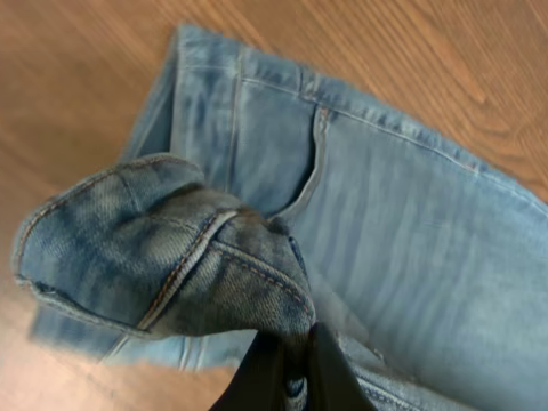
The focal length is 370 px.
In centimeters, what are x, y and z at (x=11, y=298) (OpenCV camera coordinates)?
(-16.1, 5.7, 23.7)

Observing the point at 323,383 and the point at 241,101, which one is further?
the point at 241,101

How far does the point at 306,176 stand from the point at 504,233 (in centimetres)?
19.8

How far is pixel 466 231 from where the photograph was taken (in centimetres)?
31.4

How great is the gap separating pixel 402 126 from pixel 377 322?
0.161m

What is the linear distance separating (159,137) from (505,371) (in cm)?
37.2

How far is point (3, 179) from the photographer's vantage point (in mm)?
231

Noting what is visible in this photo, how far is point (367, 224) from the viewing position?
0.290 metres

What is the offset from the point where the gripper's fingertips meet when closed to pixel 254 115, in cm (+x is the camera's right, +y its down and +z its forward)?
(-1.9, -9.7, 16.7)

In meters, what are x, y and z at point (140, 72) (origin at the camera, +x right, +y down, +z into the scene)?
(-0.085, -0.085, 0.243)

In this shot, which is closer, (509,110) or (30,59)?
(30,59)

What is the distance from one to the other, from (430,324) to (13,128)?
0.339m

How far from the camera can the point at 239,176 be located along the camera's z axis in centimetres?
26.3

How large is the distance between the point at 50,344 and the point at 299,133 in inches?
8.53

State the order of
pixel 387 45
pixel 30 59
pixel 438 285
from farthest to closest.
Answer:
pixel 438 285 > pixel 387 45 > pixel 30 59

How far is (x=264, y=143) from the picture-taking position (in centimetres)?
26.5

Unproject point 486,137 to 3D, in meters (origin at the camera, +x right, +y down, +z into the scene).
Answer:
(0.186, -0.059, 0.311)

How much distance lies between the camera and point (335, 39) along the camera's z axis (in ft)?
0.890

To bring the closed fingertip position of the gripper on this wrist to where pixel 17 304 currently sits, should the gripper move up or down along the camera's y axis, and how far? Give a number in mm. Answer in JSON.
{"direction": "down", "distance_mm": 27}

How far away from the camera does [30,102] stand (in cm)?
23.0

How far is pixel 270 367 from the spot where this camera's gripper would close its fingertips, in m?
0.028

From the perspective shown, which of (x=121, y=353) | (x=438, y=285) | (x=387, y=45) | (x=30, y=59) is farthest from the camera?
(x=438, y=285)

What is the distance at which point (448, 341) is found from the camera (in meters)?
0.320

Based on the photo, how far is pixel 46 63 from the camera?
9.07 inches

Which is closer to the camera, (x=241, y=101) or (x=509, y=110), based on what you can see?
(x=241, y=101)

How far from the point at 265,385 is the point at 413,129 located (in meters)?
0.273

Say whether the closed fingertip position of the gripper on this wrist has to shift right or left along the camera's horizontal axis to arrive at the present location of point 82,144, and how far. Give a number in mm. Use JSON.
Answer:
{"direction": "left", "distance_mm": 124}
